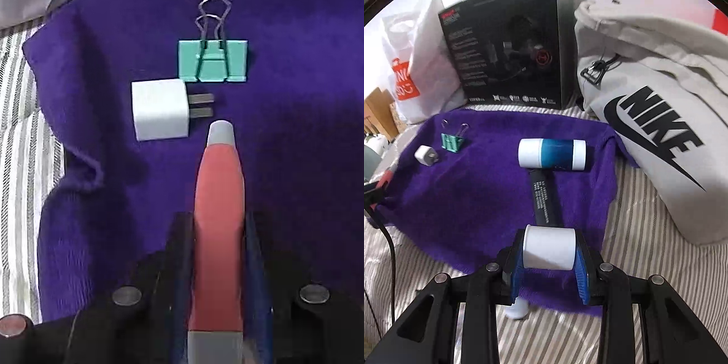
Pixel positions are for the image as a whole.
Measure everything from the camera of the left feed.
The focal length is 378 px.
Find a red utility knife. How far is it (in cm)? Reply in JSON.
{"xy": [219, 228], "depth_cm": 11.4}
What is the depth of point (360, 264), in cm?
17.7
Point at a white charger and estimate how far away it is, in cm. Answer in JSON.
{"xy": [159, 109], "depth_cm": 19.2}
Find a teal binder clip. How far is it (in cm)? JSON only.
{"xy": [213, 59], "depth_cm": 23.0}
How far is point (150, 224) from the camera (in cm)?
18.2
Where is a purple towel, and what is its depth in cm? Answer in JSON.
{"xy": [334, 167], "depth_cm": 21.0}
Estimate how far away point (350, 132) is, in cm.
22.5
